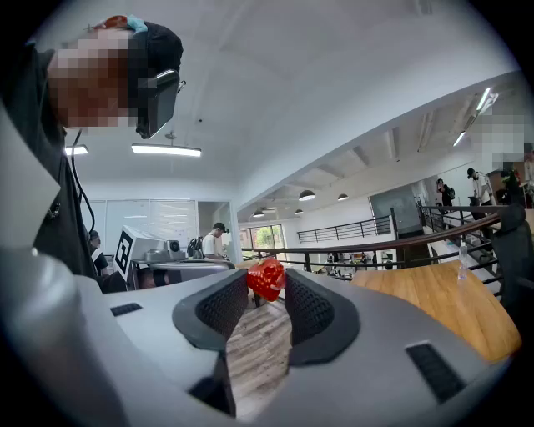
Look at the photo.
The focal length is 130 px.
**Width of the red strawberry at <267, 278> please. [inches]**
1.2 inches

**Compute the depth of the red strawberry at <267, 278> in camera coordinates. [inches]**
3.8 inches

